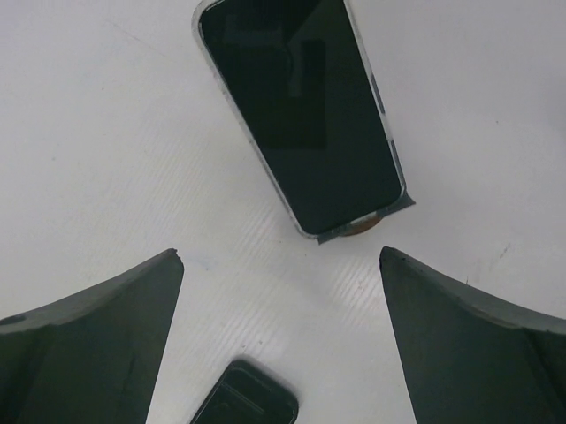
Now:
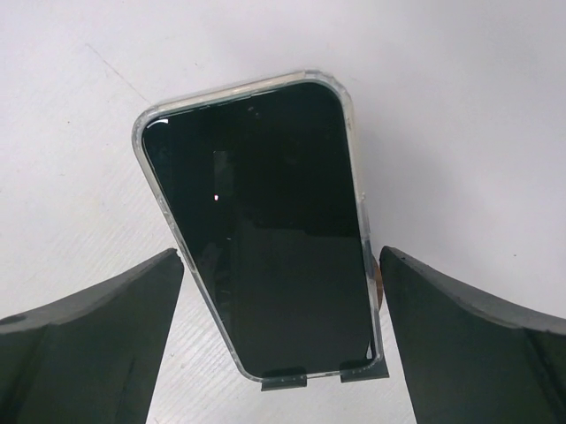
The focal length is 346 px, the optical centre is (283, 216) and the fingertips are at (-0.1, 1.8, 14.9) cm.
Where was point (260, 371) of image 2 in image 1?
[315, 229]
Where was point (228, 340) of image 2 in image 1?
[285, 202]
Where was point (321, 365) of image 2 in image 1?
[361, 210]
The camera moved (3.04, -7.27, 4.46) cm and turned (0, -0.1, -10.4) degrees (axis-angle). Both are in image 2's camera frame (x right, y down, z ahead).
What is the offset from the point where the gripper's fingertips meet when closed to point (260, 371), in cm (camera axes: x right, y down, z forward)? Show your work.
In image 1: (315, 229)
Lens distortion: small
With the camera's turn undone = (315, 229) rotated by (0, 0.1, 10.4) degrees = (313, 235)
Shift in y = 235 − 371 = -136 px
Pixels from centre = 235 − 216 = 19 px
Depth = (focal length × move down − pixels from centre × move ahead) ÷ shift = (346 × (-7.27) − 19 × 4.46) ÷ (-136) = (-2515.42 − 84.74) ÷ (-136) = -2600.16 ÷ (-136) = 19.1 cm
Right of the camera = (x − centre x) × depth ÷ focal length = (260 − 283) × 19.1 ÷ 346 = -1.3 cm
Down from the camera = (y − centre y) × depth ÷ focal length = (371 − 216) × 19.1 ÷ 346 = 8.6 cm
From the fingertips = (right, down, depth) − fingertips = (-1.3, 8.6, 19.1) − (-0.1, 1.8, 14.9) = (-1.2, 6.8, 4.2) cm
Between the fingers? no
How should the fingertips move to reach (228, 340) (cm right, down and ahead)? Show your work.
In image 1: (285, 202)
Lens distortion: small
With the camera's turn undone = (285, 202) rotated by (0, 0.1, 10.4) degrees = (288, 203)
Shift in y = 203 − 340 = -137 px
Pixels from centre = 203 − 216 = -13 px
Depth = (focal length × move down − pixels from centre × move ahead) ÷ shift = (346 × (-7.27) − (-13) × 4.46) ÷ (-137) = (-2515.42 − (-57.98)) ÷ (-137) = -2457.44 ÷ (-137) = 17.9 cm
Right of the camera = (x − centre x) × depth ÷ focal length = (228 − 283) × 17.9 ÷ 346 = -2.8 cm
Down from the camera = (y − centre y) × depth ÷ focal length = (340 − 216) × 17.9 ÷ 346 = 6.4 cm
From the fingertips = (right, down, depth) − fingertips = (-2.8, 6.4, 17.9) − (-0.1, 1.8, 14.9) = (-2.7, 4.6, 3.0) cm
Between the fingers? no
